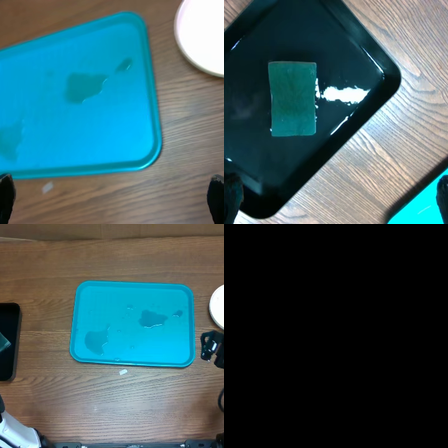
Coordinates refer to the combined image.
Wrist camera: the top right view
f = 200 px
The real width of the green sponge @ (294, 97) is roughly 5.2 cm.
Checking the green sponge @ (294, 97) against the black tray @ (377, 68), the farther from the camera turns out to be the black tray.
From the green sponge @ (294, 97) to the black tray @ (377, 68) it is 12.6 cm.
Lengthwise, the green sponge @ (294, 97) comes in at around 9.0 cm.
